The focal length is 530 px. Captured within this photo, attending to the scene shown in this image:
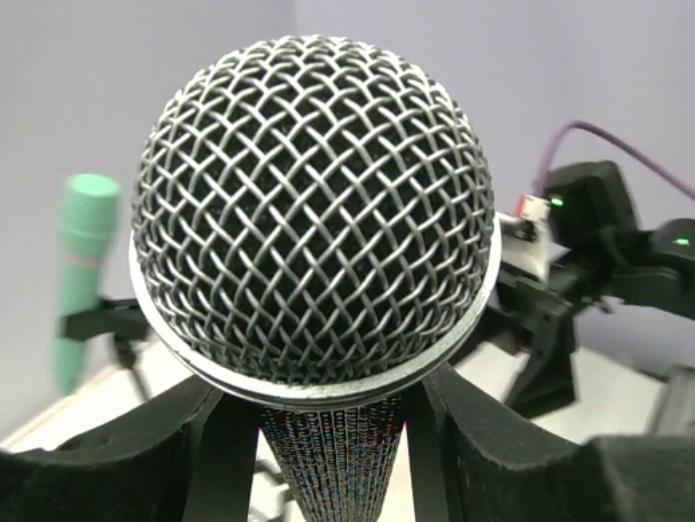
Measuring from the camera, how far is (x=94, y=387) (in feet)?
2.618

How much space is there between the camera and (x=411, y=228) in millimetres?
68

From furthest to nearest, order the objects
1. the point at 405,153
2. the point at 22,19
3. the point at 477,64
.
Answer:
1. the point at 477,64
2. the point at 22,19
3. the point at 405,153

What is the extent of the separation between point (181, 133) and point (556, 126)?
2.521 ft

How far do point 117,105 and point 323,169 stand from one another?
28.57 inches

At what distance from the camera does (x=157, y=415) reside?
3.44 inches

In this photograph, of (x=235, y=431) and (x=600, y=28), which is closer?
(x=235, y=431)

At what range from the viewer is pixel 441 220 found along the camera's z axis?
0.233 feet

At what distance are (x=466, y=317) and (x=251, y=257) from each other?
1.39 inches

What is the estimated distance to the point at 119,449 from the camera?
7.0 cm

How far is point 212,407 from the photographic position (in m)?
0.091

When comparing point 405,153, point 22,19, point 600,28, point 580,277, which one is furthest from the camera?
point 600,28

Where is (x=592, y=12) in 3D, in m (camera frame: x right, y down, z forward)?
(0.306, -0.309, 0.652)

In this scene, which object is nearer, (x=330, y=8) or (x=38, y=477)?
(x=38, y=477)

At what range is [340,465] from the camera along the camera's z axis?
0.123m

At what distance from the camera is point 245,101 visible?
0.071 metres

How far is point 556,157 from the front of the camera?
0.772 m

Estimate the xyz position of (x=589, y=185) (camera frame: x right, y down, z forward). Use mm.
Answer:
(205, -64, 440)

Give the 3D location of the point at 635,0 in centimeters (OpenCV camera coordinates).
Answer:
(34.2, -30.9, 61.9)

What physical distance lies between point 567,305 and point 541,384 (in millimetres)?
70

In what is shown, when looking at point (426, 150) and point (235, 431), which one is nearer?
point (426, 150)

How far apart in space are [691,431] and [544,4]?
0.621 metres

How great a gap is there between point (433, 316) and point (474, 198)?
0.018 m
